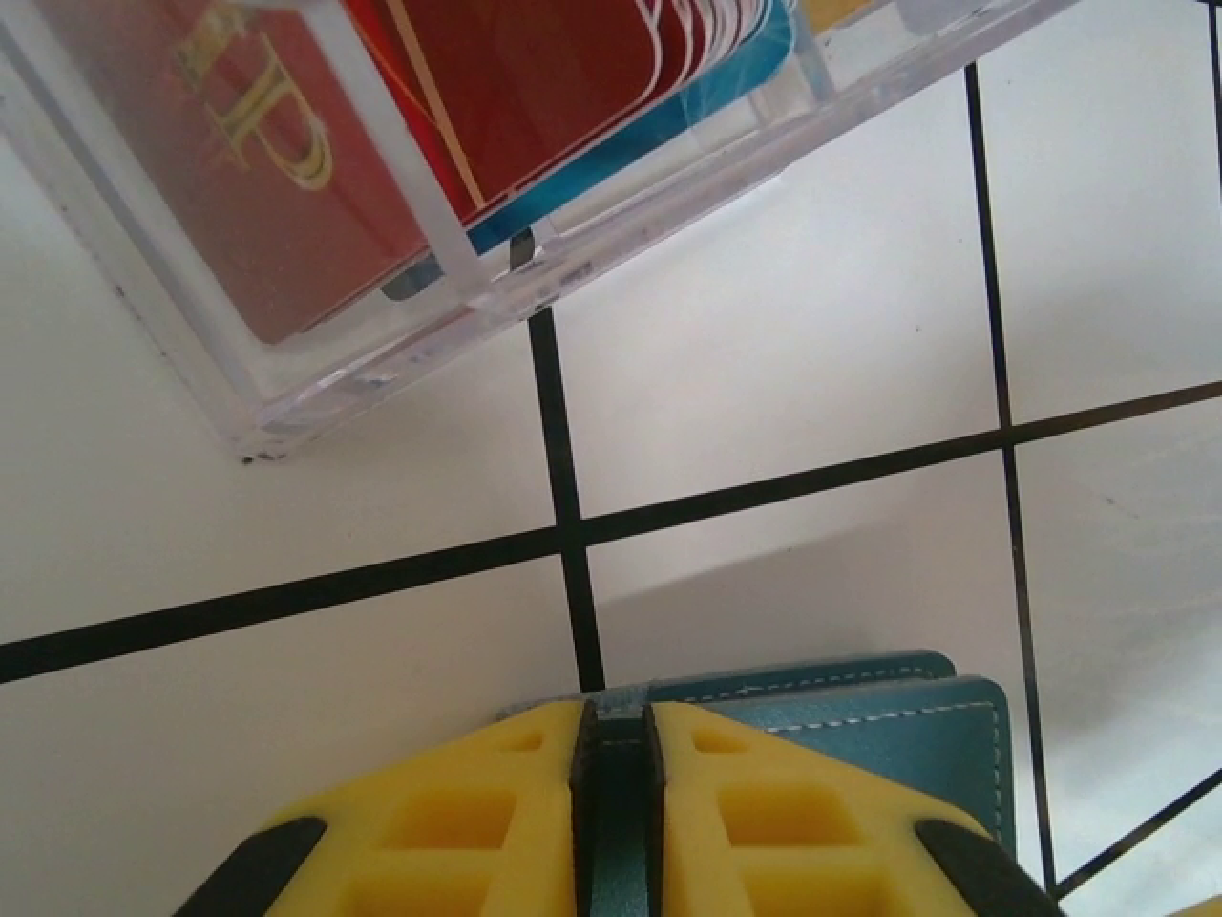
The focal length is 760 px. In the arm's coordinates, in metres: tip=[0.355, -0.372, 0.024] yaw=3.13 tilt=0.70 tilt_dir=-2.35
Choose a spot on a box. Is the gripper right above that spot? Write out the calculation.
Box: pixel (631, 214)
Where the gripper would land: (619, 738)
Error right in the image ≈ 0.009 m
Error up in the image ≈ 0.071 m
Image right, in the arm's axes = (cos(yaw), sin(yaw)) = (cos(3.13), sin(3.13)) = (-1.000, 0.012)
Image up, in the arm's axes = (-sin(yaw), cos(yaw)) = (-0.012, -1.000)
Move = error right × image right + error up × image up = 0.009 × (-1.000, 0.012) + 0.071 × (-0.012, -1.000) = (-0.010, -0.071) m
Target = tip + move = (0.355, -0.372) + (-0.010, -0.071) = (0.345, -0.443) m
Length of the move = √((-0.010)² + (-0.071)²) = 0.072 m
Lined up (within 0.02 m)? 0.072 ≥ 0.02, so no
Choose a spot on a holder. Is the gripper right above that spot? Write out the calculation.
Holder: pixel (841, 698)
Where the gripper would land: (619, 738)
Error right in the image ≈ 0.031 m
Error up in the image ≈ 0.002 m
Image right, in the arm's axes = (cos(yaw), sin(yaw)) = (cos(3.13), sin(3.13)) = (-1.000, 0.012)
Image up, in the arm's axes = (-sin(yaw), cos(yaw)) = (-0.012, -1.000)
Move = error right × image right + error up × image up = 0.031 × (-1.000, 0.012) + 0.002 × (-0.012, -1.000) = (-0.031, -0.002) m
Target = tip + move = (0.355, -0.372) + (-0.031, -0.002) = (0.324, -0.374) m
Length of the move = √((-0.031)² + (-0.002)²) = 0.031 m
Lined up (within 0.02 m)? 0.031 ≥ 0.02, so no
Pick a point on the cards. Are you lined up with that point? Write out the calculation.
Cards: pixel (251, 155)
Where the gripper would land: (619, 738)
Error right in the image ≈ -0.043 m
Error up in the image ≈ 0.061 m
Image right, in the arm's axes = (cos(yaw), sin(yaw)) = (cos(3.13), sin(3.13)) = (-1.000, 0.012)
Image up, in the arm's axes = (-sin(yaw), cos(yaw)) = (-0.012, -1.000)
Move = error right × image right + error up × image up = -0.043 × (-1.000, 0.012) + 0.061 × (-0.012, -1.000) = (0.042, -0.062) m
Target = tip + move = (0.355, -0.372) + (0.042, -0.062) = (0.397, -0.434) m
Length of the move = √(0.042² + (-0.062)²) = 0.075 m
Lined up (within 0.02 m)? 0.075 ≥ 0.02, so no
